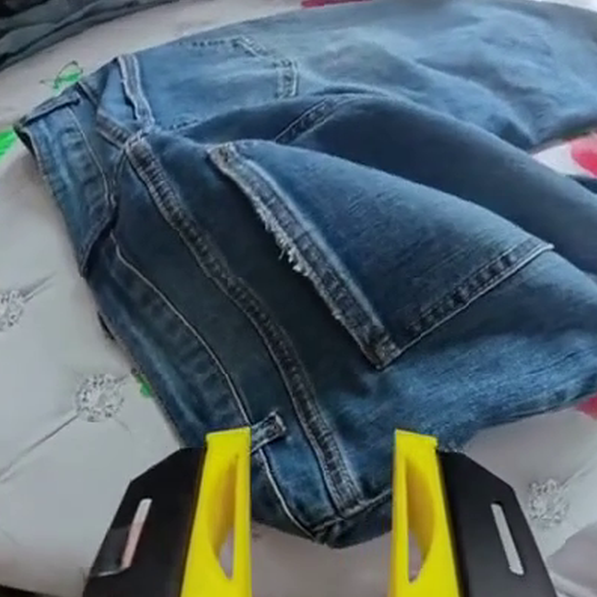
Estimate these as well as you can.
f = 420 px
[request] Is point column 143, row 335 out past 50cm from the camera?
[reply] No
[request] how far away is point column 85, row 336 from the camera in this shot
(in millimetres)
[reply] 306mm
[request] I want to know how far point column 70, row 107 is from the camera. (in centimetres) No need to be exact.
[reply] 40cm
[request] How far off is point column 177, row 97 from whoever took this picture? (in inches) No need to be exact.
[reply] 16in
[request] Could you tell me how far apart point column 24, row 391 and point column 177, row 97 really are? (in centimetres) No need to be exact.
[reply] 30cm
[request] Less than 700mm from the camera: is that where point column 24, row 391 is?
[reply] Yes
